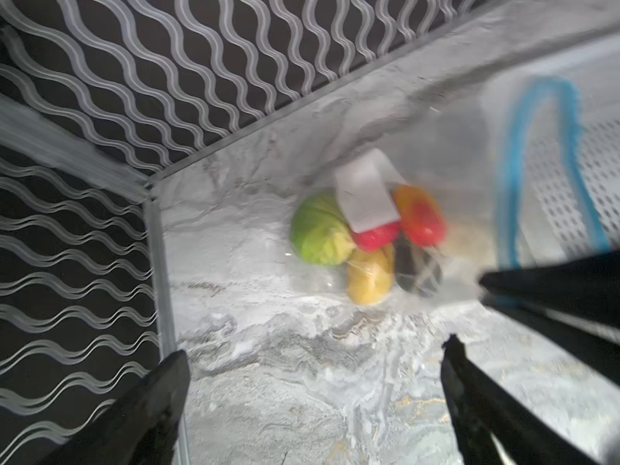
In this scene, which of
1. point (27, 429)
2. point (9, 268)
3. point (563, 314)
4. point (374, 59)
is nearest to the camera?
point (563, 314)

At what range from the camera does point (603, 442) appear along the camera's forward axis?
281 mm

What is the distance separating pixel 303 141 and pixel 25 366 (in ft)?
1.503

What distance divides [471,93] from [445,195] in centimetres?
17.3

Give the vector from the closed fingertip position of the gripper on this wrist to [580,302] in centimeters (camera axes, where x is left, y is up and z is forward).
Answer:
(-11.5, 1.7, 1.4)

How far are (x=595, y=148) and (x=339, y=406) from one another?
0.475 m

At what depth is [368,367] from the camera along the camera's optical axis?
35.6cm

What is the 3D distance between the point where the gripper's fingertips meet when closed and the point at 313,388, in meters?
0.310

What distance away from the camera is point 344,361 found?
1.197ft

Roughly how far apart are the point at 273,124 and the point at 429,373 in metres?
0.453

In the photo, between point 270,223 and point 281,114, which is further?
point 281,114

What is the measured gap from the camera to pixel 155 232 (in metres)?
0.552

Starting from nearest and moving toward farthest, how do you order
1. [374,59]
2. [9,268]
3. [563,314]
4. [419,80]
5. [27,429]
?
1. [563,314]
2. [27,429]
3. [9,268]
4. [419,80]
5. [374,59]

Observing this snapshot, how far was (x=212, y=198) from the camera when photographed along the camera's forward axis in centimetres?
48.7

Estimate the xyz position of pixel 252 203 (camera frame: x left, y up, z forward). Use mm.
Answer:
(102, 50, 463)

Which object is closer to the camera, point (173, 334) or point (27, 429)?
point (27, 429)

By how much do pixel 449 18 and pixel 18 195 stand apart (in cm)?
75.6

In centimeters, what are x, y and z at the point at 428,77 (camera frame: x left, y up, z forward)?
(-20.7, 25.3, 43.5)

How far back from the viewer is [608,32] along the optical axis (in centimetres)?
37.5

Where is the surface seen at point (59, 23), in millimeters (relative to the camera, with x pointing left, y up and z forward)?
(310, 242, 315)

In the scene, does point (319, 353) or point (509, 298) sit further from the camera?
point (319, 353)

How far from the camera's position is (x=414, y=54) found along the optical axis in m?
0.454

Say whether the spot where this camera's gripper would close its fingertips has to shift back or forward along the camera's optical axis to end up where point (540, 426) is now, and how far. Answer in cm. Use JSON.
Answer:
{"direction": "back", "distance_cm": 3.5}

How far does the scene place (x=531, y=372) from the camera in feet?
1.015

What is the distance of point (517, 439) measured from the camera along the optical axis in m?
0.063

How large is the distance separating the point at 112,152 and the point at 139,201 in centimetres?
11.1

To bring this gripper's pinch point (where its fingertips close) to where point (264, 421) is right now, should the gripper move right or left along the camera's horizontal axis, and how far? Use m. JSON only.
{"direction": "left", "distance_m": 0.064}
